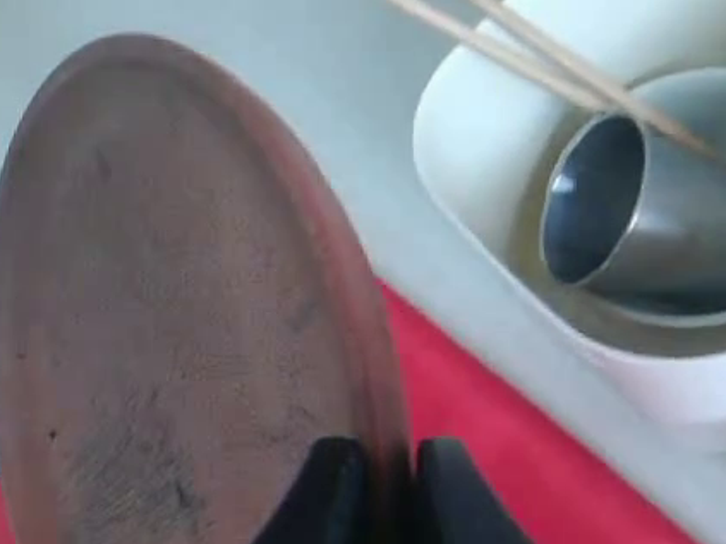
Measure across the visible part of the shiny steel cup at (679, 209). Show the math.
Actual size ~ 6.4 cm
Opposite edges: (636, 297), (705, 159)
Size in pixels = sqrt((705 - 636)**2 + (297 - 159)**2) = 154 px
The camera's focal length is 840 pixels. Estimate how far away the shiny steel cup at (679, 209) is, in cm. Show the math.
Depth = focal length * actual size / size in pixels = 840 * 6.4 / 154 = 34.9 cm
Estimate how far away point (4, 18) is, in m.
0.811
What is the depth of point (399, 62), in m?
0.566
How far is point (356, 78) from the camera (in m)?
0.577
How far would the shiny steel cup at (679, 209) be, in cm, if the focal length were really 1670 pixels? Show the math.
Depth = focal length * actual size / size in pixels = 1670 * 6.4 / 154 = 69.4 cm
